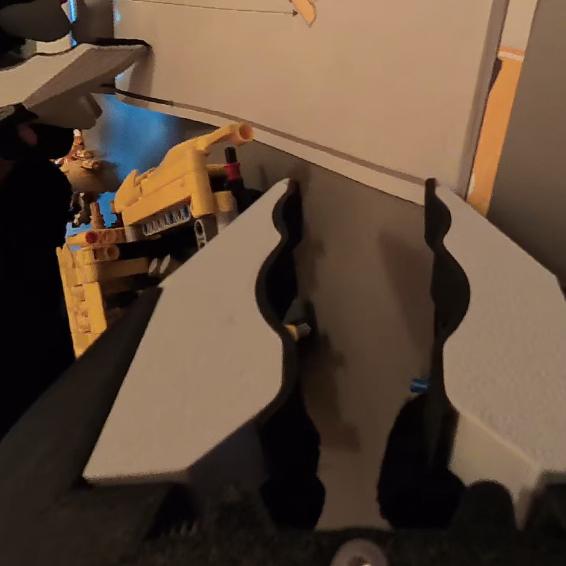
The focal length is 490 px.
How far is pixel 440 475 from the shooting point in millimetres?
169

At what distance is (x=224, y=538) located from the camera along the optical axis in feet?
0.187

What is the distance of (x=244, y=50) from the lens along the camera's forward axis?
0.216 m

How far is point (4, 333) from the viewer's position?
44.9 cm

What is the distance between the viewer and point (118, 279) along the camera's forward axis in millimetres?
261

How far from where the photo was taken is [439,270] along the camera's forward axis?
0.103 metres

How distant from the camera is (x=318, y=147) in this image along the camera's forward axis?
0.192 meters

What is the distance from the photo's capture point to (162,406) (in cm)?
7.7

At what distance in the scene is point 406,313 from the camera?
0.554ft

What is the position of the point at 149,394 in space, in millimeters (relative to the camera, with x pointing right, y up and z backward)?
(-18, -16, -80)
